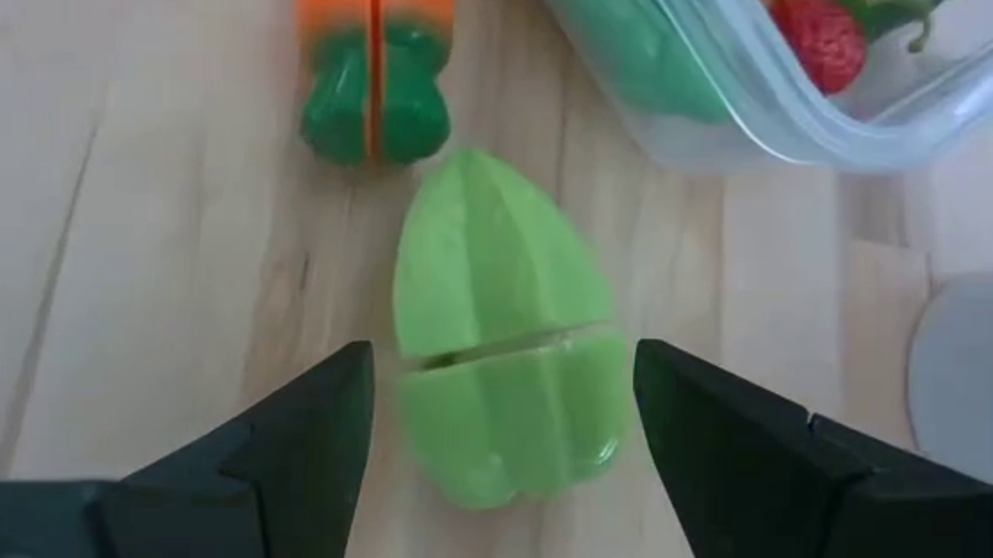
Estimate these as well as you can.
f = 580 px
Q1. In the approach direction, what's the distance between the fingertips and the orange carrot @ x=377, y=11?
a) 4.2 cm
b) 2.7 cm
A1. a

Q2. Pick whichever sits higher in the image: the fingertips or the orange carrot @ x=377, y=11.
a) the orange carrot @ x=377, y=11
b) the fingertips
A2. a

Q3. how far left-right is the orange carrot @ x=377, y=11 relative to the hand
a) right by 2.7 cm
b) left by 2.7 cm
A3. b

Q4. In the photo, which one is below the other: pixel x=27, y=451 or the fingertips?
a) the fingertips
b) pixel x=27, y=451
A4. b

